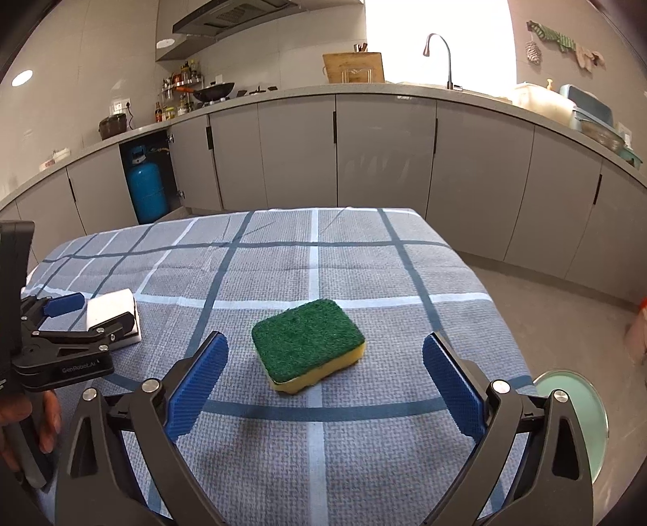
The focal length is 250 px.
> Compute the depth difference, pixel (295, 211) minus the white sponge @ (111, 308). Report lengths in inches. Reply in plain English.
From the camera, pixel (295, 211) is more distant than the white sponge @ (111, 308) by 8.6 inches.
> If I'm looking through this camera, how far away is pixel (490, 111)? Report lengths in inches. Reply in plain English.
Pixel (490, 111) has a depth from the camera of 25.9 inches.
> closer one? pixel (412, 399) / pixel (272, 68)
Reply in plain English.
Between pixel (412, 399) and pixel (272, 68), the one that comes first in depth is pixel (412, 399).
